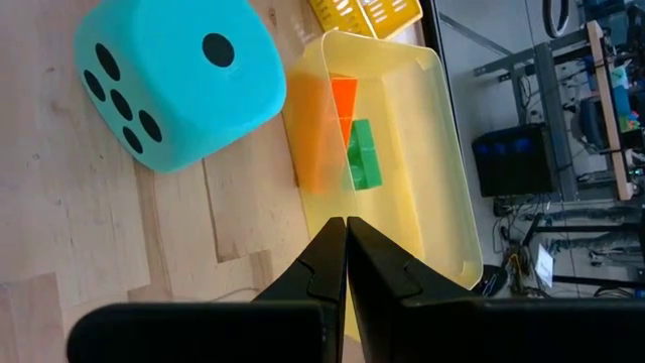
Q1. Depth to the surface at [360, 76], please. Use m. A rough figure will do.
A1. About 0.36 m.

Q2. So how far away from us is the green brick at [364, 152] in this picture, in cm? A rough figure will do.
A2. About 30 cm.

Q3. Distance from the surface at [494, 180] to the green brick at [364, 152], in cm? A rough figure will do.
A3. About 238 cm.

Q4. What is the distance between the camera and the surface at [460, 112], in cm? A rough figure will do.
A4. About 242 cm.

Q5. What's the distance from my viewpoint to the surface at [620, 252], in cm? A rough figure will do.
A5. About 288 cm.

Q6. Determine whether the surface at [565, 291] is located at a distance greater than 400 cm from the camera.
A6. No.

